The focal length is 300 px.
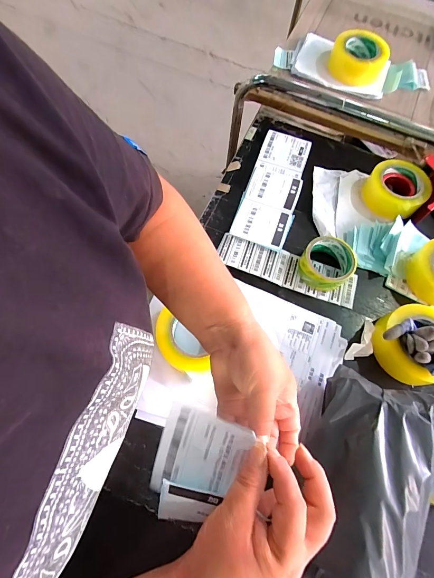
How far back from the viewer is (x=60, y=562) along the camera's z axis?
213 millimetres

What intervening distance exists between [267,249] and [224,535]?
0.433 m

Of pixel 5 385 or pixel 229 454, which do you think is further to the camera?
pixel 229 454

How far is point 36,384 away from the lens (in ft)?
0.572

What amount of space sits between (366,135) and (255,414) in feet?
2.319

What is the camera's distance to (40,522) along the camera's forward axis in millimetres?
191

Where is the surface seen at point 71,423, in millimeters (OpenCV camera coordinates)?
(-100, 92, 206)

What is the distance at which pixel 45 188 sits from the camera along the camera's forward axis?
0.156 meters

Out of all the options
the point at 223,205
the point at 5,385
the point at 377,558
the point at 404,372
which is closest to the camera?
the point at 5,385

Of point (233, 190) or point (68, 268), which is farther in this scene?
point (233, 190)

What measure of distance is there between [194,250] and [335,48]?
71.6 centimetres

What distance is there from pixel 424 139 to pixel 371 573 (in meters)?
0.742

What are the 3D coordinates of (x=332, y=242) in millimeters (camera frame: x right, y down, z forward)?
(208, -84, 544)

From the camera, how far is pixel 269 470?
24.2 centimetres

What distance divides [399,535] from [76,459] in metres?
0.347

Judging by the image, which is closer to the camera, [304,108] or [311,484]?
[311,484]

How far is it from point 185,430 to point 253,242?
371 millimetres

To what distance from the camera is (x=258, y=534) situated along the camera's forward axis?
22.1 centimetres

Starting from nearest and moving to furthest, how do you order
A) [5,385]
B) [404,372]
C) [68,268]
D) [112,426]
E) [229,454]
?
1. [5,385]
2. [68,268]
3. [112,426]
4. [229,454]
5. [404,372]

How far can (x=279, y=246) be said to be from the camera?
1.845 feet

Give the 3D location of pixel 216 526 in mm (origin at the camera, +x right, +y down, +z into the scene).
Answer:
(-1, 182, 230)

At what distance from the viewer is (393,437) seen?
35.9 cm

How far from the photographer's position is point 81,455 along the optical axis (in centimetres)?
21.3
